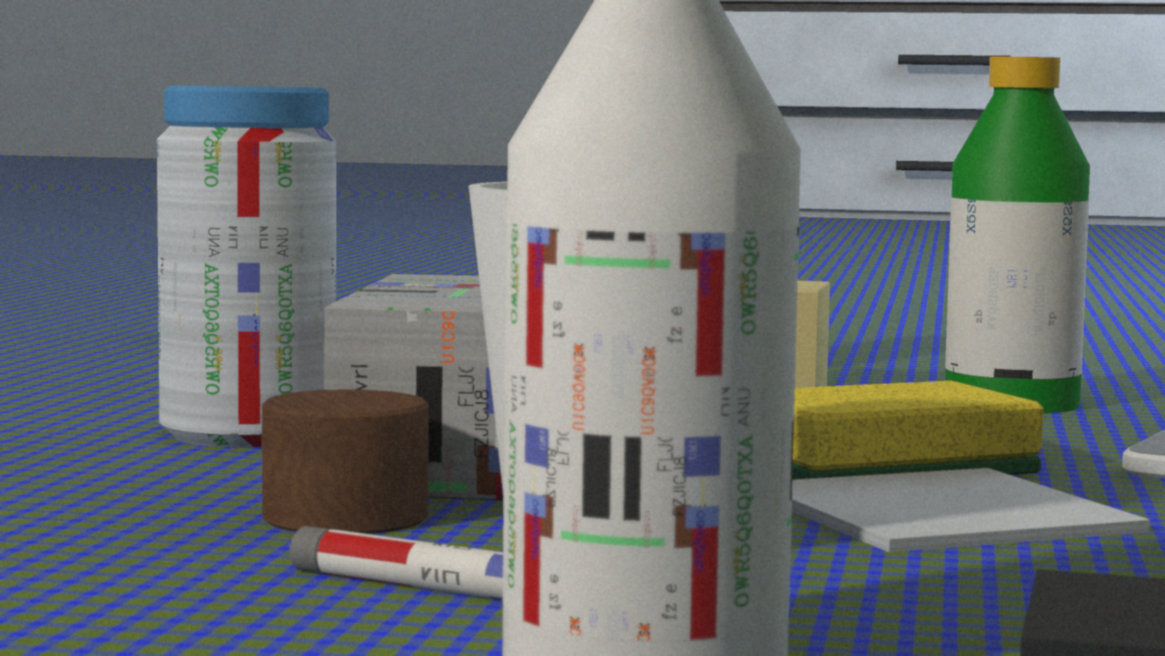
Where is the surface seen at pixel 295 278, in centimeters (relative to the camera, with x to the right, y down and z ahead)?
(-10.6, -1.8, 76.0)

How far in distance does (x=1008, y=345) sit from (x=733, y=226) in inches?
18.14

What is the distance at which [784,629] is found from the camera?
1.536 ft

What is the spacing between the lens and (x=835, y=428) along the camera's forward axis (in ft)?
2.30

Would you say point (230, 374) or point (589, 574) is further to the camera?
point (230, 374)

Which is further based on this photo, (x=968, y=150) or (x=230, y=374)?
(x=968, y=150)

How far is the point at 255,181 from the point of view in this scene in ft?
2.46

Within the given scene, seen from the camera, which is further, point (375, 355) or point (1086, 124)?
point (1086, 124)

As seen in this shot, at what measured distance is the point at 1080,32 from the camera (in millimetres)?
2178

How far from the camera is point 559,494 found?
44.9 centimetres

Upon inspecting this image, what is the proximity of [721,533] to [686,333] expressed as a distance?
0.04 metres

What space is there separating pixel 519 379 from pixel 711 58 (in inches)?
3.24

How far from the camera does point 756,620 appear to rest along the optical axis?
455 mm

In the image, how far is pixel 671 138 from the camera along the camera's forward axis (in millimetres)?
435

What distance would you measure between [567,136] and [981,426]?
0.33m

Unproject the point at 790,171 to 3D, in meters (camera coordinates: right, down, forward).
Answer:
(0.046, -0.034, 0.453)

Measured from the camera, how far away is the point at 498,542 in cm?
61.1

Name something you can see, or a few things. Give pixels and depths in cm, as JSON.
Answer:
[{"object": "cylinder", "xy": [344, 460], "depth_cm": 61.3}, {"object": "bottle", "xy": [1019, 243], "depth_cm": 86.9}]
